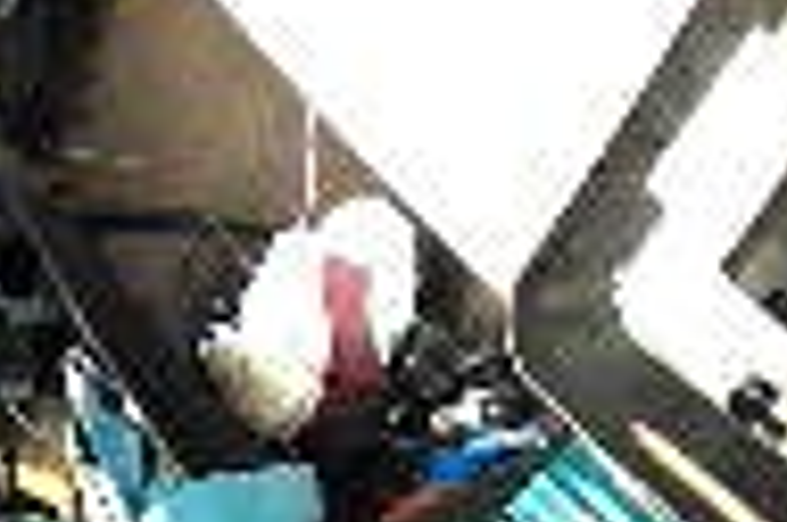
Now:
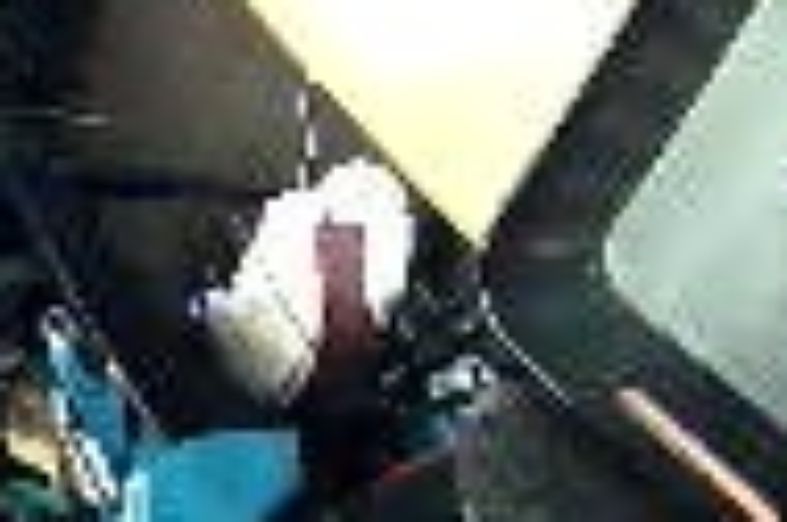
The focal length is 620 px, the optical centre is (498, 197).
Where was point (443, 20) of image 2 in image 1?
[457, 71]
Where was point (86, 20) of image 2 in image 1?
[87, 54]
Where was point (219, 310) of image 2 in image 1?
[225, 346]
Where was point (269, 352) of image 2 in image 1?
[273, 388]
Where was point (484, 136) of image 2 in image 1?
[498, 183]
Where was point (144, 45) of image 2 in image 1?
[145, 80]
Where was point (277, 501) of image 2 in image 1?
out of view
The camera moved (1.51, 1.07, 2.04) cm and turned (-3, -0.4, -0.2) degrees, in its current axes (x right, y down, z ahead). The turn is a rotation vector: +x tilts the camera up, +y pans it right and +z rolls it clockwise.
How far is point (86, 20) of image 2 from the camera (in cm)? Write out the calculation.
In image 1: (87, 54)
Lens distortion: too large to triangulate
Depth by eye ~ 292.6 cm
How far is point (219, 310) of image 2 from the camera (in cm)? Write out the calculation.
In image 1: (225, 346)
Lens distortion: too large to triangulate
Depth by eye ~ 127.4 cm
